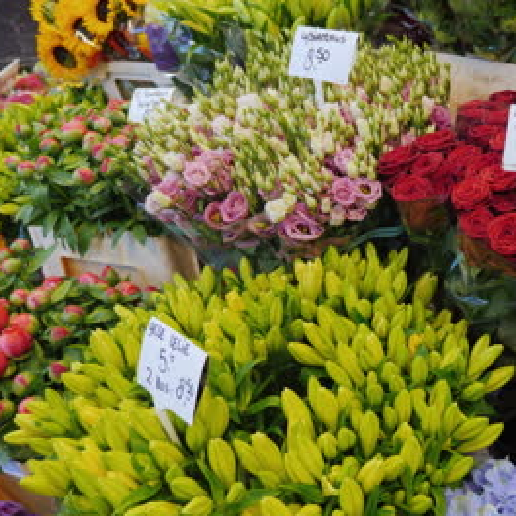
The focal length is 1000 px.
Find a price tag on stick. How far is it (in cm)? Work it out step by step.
Pixel: (171, 370)
Opposite edges: (153, 317), (188, 423)
Span in the image = sqrt((188 - 153)^2 + (423 - 317)^2) = 112 px
Physical span ≈ 14.4 cm
Depth = focal length * physical span / span in the image = 1000 * 14.4 / 112 = 128.6 cm
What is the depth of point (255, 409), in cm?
138.8
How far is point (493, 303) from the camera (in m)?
1.475
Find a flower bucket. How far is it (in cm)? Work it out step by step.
Pixel: (122, 258)
Opposite edges: (34, 245), (198, 262)
Span in the image = sqrt((198 - 34)^2 + (262 - 245)^2) = 165 px
Physical span ≈ 33.0 cm
Depth = focal length * physical span / span in the image = 1000 * 33.0 / 165 = 200.0 cm
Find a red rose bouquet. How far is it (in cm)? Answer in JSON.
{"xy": [501, 231], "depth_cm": 137.7}
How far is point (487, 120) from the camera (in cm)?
158.9
